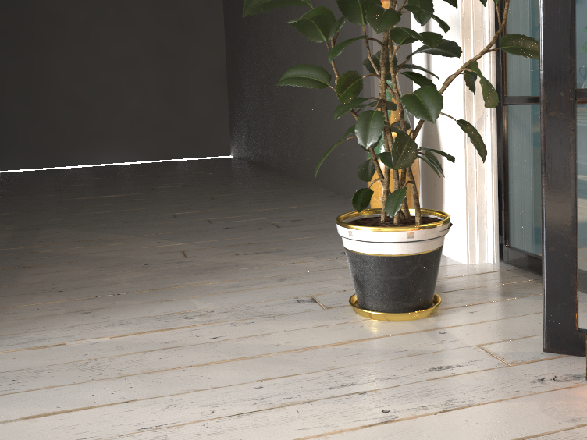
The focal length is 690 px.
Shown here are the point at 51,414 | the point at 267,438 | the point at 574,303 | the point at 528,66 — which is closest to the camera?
the point at 267,438

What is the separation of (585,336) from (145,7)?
7.25m

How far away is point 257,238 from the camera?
343 centimetres

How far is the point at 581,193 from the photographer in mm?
1674

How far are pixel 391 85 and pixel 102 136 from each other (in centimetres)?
596

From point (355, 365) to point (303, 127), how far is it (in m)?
3.86

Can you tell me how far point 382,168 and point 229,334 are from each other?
1.00 m

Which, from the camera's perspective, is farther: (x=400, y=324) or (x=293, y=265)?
(x=293, y=265)

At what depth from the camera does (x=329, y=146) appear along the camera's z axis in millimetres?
4922

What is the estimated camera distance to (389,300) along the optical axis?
6.90ft

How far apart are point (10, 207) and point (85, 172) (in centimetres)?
239

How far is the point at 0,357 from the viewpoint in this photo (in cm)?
196

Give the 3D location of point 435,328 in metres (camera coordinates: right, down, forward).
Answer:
(0.41, 0.31, 2.03)

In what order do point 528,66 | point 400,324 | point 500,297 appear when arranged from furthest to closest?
point 528,66, point 500,297, point 400,324

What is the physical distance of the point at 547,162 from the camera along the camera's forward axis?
169 centimetres

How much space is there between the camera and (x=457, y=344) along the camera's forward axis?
1902mm

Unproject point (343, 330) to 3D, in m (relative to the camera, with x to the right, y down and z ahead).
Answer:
(0.14, 0.32, 2.05)

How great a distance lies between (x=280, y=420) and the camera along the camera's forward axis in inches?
59.5

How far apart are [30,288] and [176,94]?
5.81 meters

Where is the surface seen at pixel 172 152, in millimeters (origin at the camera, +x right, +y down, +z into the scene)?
(-1463, -816, 8310)

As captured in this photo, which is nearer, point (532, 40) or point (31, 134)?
point (532, 40)

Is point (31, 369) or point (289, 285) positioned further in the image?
point (289, 285)

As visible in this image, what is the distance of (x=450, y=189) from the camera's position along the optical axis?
2.78 metres
